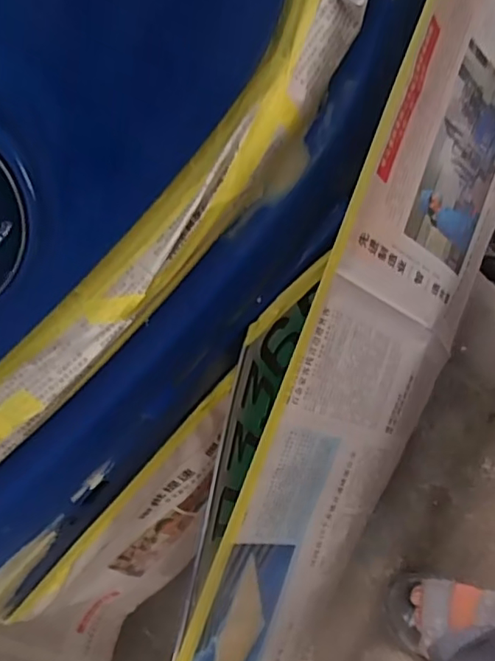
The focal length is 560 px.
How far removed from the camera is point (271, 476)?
1.225 feet

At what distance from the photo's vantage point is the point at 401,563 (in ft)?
2.324

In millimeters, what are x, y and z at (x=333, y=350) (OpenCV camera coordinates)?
(64, 17, 384)

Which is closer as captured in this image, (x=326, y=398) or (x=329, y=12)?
(x=329, y=12)

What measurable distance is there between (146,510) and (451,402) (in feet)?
1.512

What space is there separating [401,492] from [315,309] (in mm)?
472

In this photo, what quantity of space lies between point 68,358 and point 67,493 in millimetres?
141

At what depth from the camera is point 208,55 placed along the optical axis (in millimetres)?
519

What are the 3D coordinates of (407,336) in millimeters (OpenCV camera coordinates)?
(132, 7, 432)

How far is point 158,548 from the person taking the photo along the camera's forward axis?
1.897 ft

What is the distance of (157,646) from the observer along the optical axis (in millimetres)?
764

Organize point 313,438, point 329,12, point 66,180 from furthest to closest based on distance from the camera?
point 66,180
point 313,438
point 329,12

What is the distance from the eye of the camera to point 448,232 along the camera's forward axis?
44.0 cm

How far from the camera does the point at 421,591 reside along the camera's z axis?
0.673 meters

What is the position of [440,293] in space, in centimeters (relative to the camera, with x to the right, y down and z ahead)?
(16.5, -2.8, 44.7)

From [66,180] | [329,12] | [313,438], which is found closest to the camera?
[329,12]

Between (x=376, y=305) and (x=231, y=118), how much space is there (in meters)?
0.158

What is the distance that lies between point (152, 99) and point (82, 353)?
0.314 m

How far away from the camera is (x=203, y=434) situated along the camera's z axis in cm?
50.8

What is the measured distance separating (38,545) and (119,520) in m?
0.084

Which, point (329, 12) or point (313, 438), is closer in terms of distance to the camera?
point (329, 12)

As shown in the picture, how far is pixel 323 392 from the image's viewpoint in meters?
0.385
